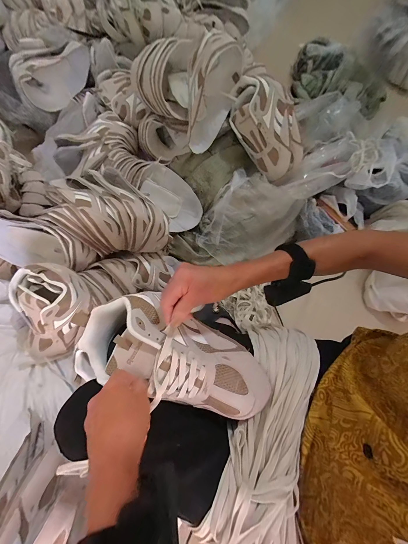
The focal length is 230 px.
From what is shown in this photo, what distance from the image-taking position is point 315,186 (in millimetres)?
655

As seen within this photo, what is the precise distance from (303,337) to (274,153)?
0.539 meters

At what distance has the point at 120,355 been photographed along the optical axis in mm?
303

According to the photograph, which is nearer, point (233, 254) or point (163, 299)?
point (163, 299)

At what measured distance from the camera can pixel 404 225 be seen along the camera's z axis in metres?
0.684

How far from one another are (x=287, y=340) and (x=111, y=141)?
731mm

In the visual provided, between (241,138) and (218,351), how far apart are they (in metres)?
0.611

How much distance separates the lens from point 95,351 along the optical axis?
33.0cm

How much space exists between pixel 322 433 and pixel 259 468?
0.308 feet

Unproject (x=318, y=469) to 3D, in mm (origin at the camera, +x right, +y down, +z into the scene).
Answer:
(146, 252, 290)

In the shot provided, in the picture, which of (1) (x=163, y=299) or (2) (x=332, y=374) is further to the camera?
(2) (x=332, y=374)

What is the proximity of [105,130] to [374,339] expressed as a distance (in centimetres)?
83.2

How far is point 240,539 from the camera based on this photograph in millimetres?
257

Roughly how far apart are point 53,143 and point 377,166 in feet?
3.274

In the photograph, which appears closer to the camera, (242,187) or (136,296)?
(136,296)

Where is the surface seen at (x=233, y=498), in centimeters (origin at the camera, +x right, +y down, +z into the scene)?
(3.5, 27.0, 27.1)

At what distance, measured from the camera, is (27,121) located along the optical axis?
85.0 centimetres

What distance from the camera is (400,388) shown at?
9.05 inches

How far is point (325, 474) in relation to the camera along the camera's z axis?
27.8 cm

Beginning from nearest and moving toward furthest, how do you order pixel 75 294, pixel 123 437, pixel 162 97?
pixel 123 437, pixel 75 294, pixel 162 97

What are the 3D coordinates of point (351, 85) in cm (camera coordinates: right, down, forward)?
(63.0, -79.5, 96.7)

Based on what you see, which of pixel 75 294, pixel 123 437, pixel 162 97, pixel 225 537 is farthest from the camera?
pixel 162 97

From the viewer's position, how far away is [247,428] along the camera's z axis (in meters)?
0.316
